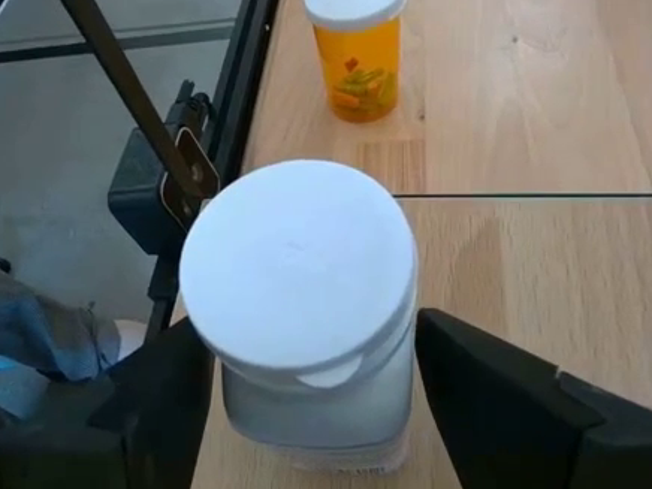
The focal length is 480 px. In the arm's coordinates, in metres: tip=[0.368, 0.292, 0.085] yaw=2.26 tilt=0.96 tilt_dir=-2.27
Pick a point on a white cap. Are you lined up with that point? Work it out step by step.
White cap: at (296, 313)
Where the gripper would land if lowered vertically: (327, 326)
Gap right in the picture ≈ 0.001 m
Gap up in the picture ≈ -0.014 m, ignoring height (the point only appears above the landing spot because of the viewpoint)
Picture right, in the arm's axes = (cos(yaw), sin(yaw)) = (cos(2.26), sin(2.26)) = (-0.636, 0.772)
Picture up, in the arm's axes = (-sin(yaw), cos(yaw)) = (-0.772, -0.636)
Move = gap right * picture right + gap up * picture up = 0.001 * (-0.636, 0.772) + (-0.014) * (-0.772, -0.636) = (0.010, 0.010) m
Target = tip + move = (0.368, 0.292) + (0.010, 0.010) = (0.378, 0.302) m
Length of the move = sqrt(0.010^2 + 0.010^2) = 0.014 m
Lined up (within 0.02 m)? 0.014 < 0.02, so yes
